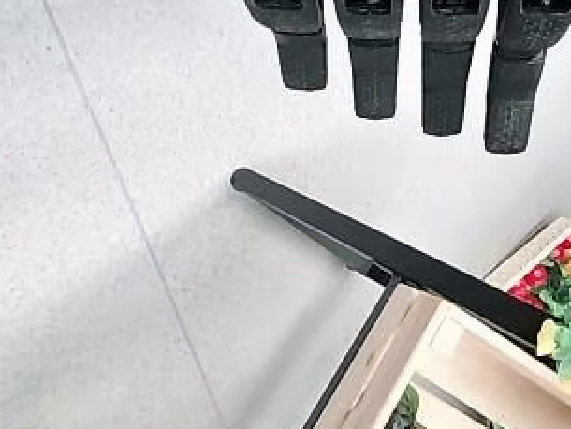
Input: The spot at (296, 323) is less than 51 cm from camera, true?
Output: no
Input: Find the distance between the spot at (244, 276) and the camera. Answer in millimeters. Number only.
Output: 822
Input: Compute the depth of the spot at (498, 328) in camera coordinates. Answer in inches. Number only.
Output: 17.0
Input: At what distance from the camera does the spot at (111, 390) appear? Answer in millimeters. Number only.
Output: 765
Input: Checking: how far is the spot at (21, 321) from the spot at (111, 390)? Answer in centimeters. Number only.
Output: 14.7
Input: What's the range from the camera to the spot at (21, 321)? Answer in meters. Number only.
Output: 0.682
